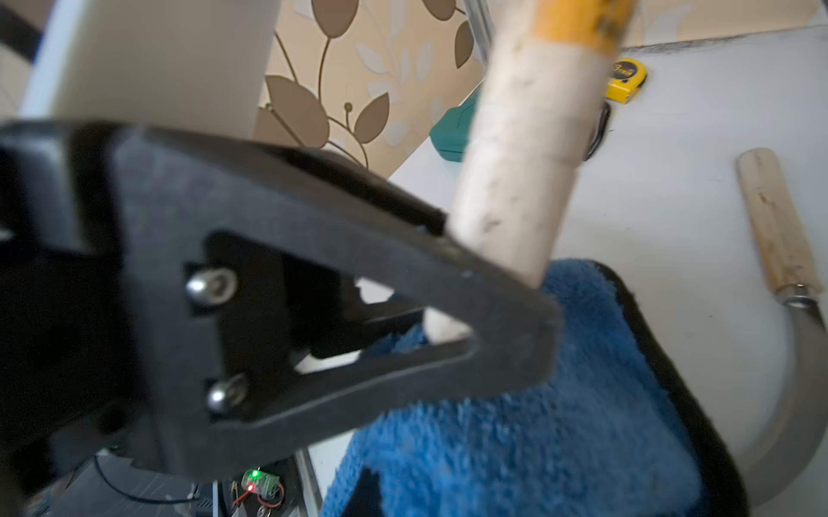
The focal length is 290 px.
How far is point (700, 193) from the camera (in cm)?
27.6
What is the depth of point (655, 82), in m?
0.387
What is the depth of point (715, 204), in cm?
26.4
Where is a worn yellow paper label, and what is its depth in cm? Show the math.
Pixel: (588, 24)
Endpoints: (534, 29), (625, 29)
Size in pixels = 625 - 534 = 91 px
Physical size ≈ 1.6 cm
Distance = focal length × physical size / size in pixels = 290 × 1.6 / 91 = 5.1 cm
